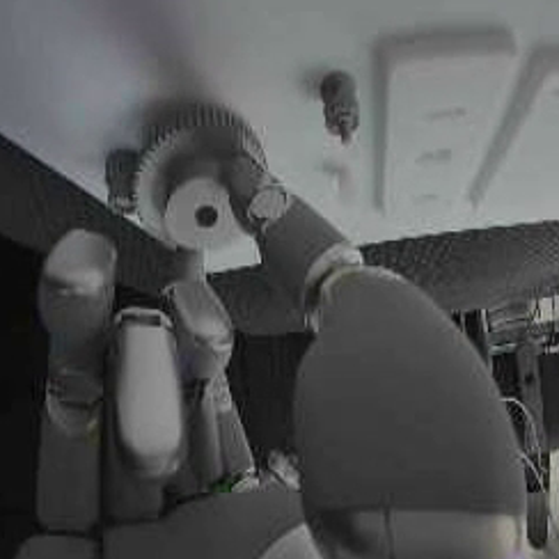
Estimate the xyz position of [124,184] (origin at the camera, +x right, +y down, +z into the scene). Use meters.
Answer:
(-0.072, -0.037, 0.132)

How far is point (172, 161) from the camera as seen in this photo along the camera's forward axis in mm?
124

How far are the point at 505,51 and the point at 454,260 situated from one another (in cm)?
24.8

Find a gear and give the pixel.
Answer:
(193, 189)

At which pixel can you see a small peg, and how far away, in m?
[337,101], 0.108 m

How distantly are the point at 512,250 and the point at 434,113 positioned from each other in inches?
9.75

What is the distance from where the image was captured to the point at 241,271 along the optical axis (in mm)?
312

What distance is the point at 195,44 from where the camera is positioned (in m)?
0.09

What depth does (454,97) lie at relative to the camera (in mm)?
107

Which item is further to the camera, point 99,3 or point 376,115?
point 376,115

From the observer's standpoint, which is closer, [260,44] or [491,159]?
[260,44]

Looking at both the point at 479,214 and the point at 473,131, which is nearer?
the point at 473,131

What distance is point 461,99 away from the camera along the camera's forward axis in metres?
0.11

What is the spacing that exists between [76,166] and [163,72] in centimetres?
7.5

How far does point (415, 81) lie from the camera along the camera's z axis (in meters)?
0.10

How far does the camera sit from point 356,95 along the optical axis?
0.388 ft

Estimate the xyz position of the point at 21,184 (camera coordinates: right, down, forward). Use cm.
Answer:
(-15.5, -5.0, 14.5)

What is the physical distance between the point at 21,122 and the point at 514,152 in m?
0.24

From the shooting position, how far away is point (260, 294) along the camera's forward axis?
0.39m
